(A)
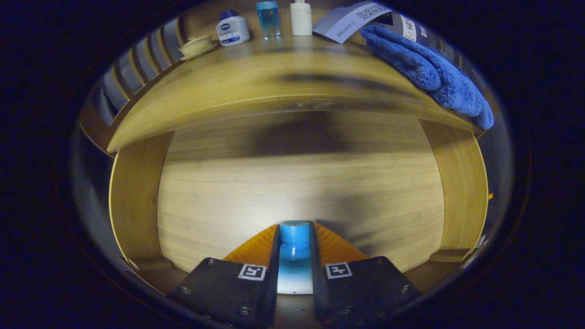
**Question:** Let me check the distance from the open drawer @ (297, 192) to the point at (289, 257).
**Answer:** ~0.089 m

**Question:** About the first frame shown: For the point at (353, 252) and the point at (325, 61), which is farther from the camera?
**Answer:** The point at (325, 61).

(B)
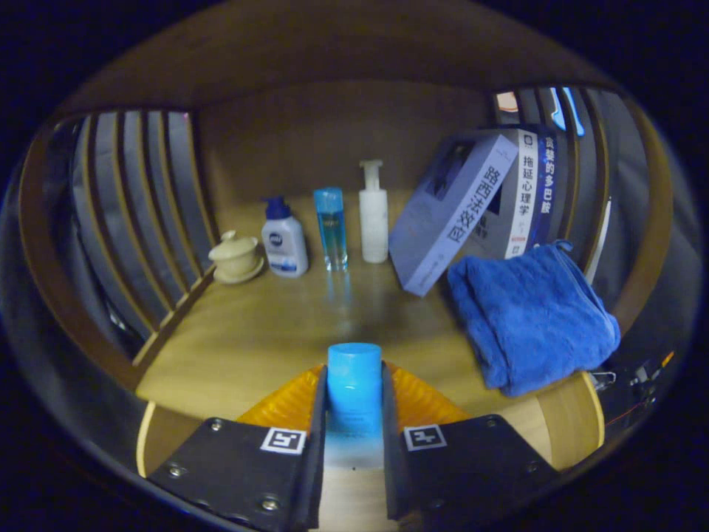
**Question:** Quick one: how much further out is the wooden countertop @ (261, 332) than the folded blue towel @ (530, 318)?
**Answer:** The wooden countertop @ (261, 332) sits 0.094 m further back.

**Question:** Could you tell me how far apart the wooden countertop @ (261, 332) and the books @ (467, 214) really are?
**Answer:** Approximately 0.280 m.

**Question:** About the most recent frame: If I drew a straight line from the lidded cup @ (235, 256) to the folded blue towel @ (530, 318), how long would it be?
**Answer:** Approximately 0.372 m.

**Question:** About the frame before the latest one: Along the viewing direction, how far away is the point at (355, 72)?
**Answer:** That's 0.092 m.

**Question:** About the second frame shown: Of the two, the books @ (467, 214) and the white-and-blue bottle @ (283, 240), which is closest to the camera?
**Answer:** The books is nearer the lens.

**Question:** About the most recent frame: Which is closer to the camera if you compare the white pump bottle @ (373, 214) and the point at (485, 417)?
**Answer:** Going with the point at (485, 417).

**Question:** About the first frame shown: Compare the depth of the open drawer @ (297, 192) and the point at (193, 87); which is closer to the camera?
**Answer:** The point at (193, 87).

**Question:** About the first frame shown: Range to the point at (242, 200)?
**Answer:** Looks like 0.176 m.

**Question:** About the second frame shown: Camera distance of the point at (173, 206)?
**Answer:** It's about 0.273 m away.

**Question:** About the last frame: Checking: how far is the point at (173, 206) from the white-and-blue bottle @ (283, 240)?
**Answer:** Close to 0.188 m.

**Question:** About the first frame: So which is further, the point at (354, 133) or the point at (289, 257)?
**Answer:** The point at (354, 133) is more distant.

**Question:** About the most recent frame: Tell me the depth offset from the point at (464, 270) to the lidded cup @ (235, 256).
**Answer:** I'd say 0.083 m.

